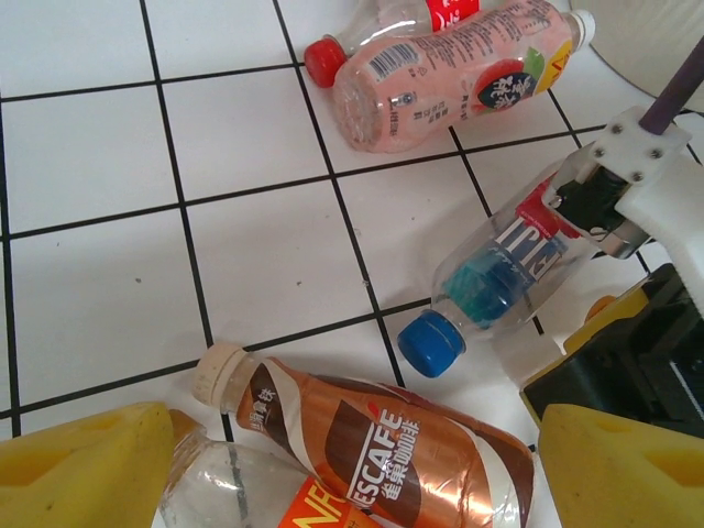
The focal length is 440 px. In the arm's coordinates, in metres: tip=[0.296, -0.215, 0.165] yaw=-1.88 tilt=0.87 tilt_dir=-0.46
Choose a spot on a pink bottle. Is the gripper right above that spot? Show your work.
Pink bottle: at (404, 88)
Where the gripper would land: (311, 436)
Error right in the picture: about 0.044 m
Error up in the picture: about 0.190 m
Picture right, in the arm's axes = (cos(yaw), sin(yaw)) = (cos(-1.88), sin(-1.88)) = (-0.304, -0.953)
Picture up, in the arm's axes = (-sin(yaw), cos(yaw)) = (0.953, -0.304)
Move = error right * picture right + error up * picture up = 0.044 * (-0.304, -0.953) + 0.190 * (0.953, -0.304) = (0.168, -0.100) m
Target = tip + move = (0.296, -0.215) + (0.168, -0.100) = (0.464, -0.315) m
Length of the move = sqrt(0.168^2 + (-0.100)^2) = 0.196 m
Lined up (within 0.02 m)? 0.196 >= 0.02, so no
